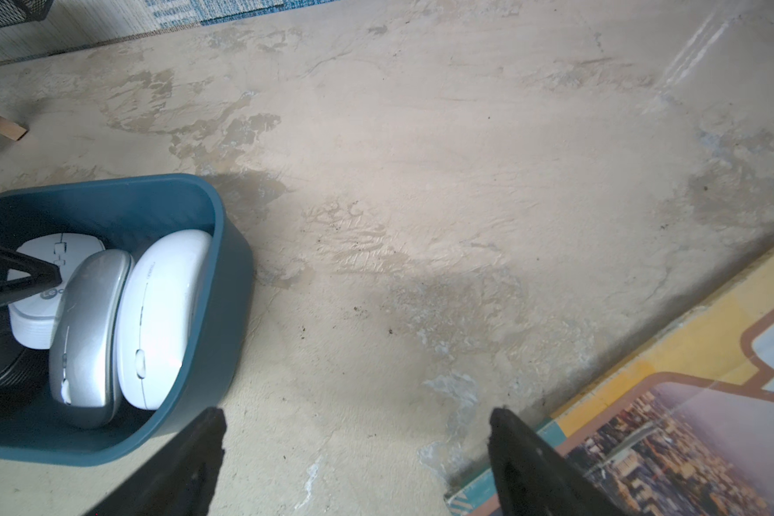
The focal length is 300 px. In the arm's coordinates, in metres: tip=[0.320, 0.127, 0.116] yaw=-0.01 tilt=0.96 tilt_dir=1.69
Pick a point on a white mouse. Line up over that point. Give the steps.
White mouse: at (161, 292)
Spot straight below the gripper: (386, 429)
Gap right in the image ~ -0.133 m
Gap up in the image ~ 0.069 m
Image right, in the arm's axes = (cos(yaw), sin(yaw)) = (cos(-0.01), sin(-0.01)) = (1.000, -0.010)
Image up, in the arm's axes = (-sin(yaw), cos(yaw)) = (0.010, 1.000)
Move = gap right * image right + gap up * image up = -0.133 * (1.000, -0.010) + 0.069 * (0.010, 1.000) = (-0.132, 0.070) m
New position = tip + move = (0.320, 0.127) + (-0.132, 0.070) = (0.188, 0.197) m
Length of the move = sqrt((-0.132)**2 + 0.070**2) = 0.149 m
Lined up before moving (within 0.02 m)? 0.149 >= 0.02, so no
